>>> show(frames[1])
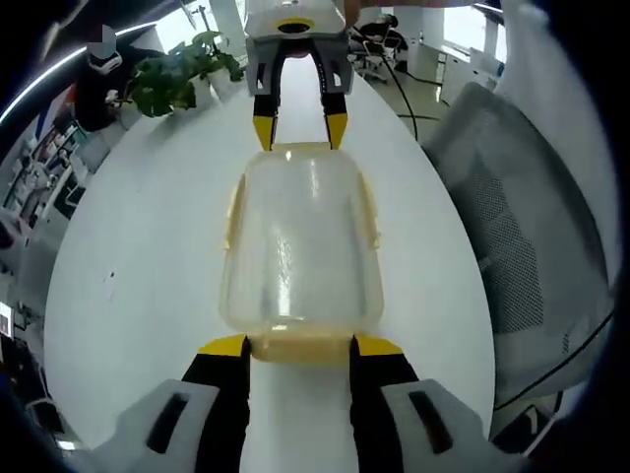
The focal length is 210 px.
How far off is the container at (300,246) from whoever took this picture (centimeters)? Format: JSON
{"value_cm": 20.1}
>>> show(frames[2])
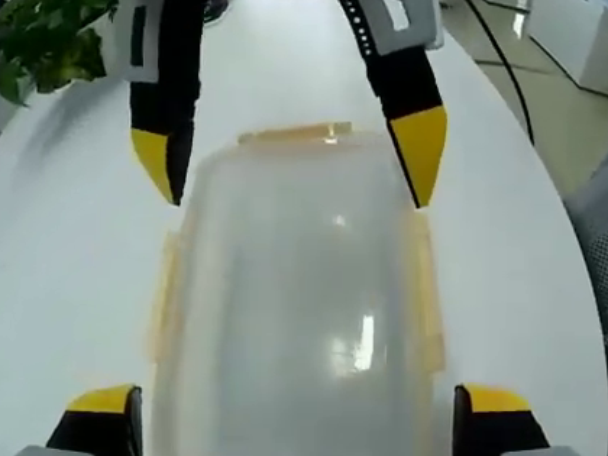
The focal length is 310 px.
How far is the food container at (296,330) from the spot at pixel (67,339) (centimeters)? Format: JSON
{"value_cm": 22.2}
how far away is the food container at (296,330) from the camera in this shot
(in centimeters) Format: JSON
{"value_cm": 18.0}
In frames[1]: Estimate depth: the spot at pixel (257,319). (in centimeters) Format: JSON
{"value_cm": 17.2}
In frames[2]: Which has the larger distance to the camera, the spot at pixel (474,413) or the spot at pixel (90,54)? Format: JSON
{"value": "spot at pixel (90,54)"}
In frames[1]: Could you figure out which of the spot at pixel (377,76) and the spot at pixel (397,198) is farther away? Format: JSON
{"value": "spot at pixel (377,76)"}
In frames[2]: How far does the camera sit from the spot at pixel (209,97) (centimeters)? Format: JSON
{"value_cm": 33.2}
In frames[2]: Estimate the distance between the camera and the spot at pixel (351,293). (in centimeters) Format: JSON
{"value_cm": 18.7}
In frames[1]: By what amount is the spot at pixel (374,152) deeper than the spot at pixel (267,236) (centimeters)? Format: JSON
{"value_cm": 11.2}
